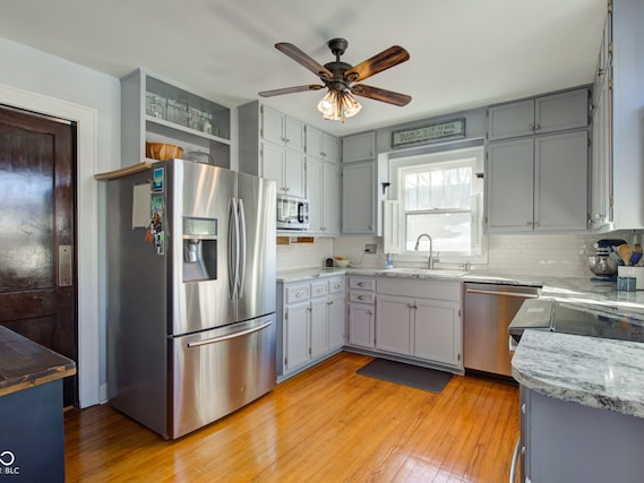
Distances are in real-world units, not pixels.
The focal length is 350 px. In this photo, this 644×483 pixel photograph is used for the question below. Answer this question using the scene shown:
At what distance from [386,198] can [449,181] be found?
2.46 ft

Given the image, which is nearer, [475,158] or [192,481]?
[192,481]

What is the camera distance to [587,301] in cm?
192

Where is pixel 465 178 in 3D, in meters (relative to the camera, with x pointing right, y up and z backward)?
(1.58, 0.69, -3.80)

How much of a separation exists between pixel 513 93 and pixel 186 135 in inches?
115

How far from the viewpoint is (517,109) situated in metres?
3.20

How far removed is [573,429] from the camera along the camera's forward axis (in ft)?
2.79

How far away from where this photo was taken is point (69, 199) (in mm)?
2571

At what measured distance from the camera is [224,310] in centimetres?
246

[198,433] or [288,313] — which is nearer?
[198,433]

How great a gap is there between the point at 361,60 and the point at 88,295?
263 cm

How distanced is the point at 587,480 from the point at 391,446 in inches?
59.2

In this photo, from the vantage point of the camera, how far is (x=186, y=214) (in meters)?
2.24

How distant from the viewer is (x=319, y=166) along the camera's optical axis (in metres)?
4.04

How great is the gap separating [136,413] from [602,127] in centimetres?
357

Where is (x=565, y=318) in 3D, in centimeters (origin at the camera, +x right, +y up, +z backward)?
(107, -34, -151)

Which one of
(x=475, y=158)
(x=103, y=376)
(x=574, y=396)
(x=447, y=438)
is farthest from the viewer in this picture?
(x=475, y=158)

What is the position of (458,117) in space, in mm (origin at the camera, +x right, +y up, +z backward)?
(1384, 1256, -3506)

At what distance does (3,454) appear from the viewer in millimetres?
1112

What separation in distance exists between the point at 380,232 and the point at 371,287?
0.72 meters

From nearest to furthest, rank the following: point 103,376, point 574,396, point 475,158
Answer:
point 574,396, point 103,376, point 475,158

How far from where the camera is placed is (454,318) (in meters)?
3.22
